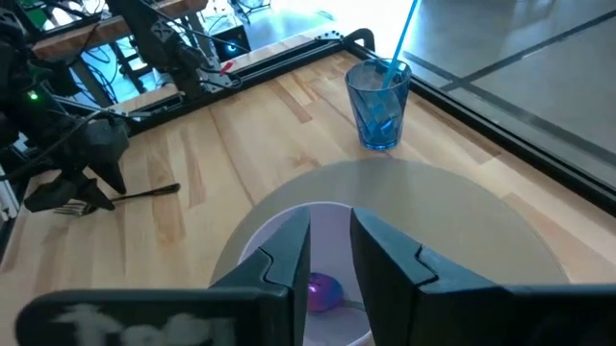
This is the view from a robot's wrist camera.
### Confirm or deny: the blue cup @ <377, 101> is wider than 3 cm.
yes

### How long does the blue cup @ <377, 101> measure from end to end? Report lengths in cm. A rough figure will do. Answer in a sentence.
I make the blue cup @ <377, 101> about 13 cm.

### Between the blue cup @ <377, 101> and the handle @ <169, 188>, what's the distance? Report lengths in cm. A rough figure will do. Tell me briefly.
35 cm or so.

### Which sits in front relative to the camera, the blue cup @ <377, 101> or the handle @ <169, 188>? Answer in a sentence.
That would be the blue cup.

